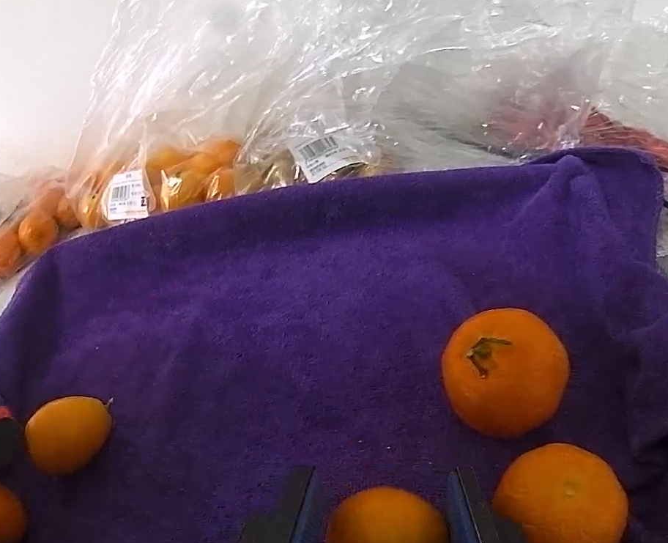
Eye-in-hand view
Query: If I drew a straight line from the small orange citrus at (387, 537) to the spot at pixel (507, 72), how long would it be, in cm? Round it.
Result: Around 23 cm, point to point.
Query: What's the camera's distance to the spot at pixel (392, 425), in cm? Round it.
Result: Somewhere near 15 cm.
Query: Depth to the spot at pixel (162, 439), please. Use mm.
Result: 166 mm or so.
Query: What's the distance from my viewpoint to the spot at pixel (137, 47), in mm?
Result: 285 mm or so.
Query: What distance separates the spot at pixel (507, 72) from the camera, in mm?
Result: It's 220 mm away.
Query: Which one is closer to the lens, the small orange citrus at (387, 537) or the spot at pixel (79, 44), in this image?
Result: The small orange citrus at (387, 537) is closer to the camera.
